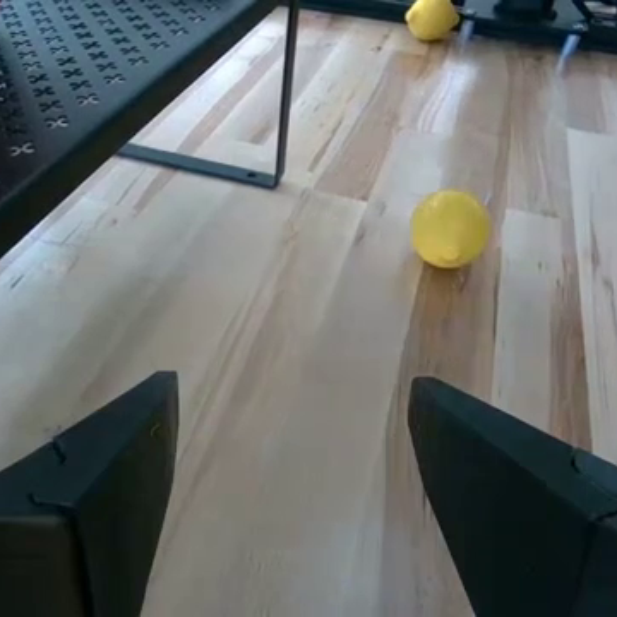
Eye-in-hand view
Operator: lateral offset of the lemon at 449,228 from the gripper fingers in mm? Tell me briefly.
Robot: Roughly 101 mm right for the lemon at 449,228.
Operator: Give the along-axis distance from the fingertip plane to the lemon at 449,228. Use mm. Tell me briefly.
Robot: About 210 mm along the axis.
